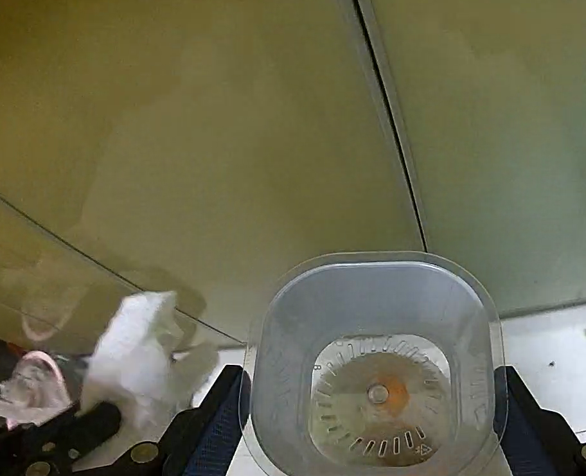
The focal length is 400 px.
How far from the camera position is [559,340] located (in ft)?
1.691

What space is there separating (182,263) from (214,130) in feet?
0.643

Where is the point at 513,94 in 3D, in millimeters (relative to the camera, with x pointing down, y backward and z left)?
(-82, -180, -115)

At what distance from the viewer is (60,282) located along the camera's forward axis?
43.3cm

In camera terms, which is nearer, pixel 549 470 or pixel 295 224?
pixel 549 470

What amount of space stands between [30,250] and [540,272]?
1.876 ft

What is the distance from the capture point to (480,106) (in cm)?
19.2

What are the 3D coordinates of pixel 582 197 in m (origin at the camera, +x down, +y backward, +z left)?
(-0.038, -0.252, -0.228)

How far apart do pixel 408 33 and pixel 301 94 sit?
2.53 inches

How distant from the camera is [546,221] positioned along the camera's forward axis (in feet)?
0.948

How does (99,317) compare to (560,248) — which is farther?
(99,317)

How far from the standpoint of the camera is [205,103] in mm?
205

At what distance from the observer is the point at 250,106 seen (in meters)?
0.208

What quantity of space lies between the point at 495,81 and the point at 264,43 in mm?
119

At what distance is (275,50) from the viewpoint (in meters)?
0.174

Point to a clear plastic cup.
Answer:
[377,299]

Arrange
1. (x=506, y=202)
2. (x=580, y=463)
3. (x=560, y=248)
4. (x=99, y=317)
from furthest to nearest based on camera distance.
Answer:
(x=99, y=317)
(x=560, y=248)
(x=506, y=202)
(x=580, y=463)

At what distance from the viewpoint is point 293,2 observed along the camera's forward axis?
0.493ft
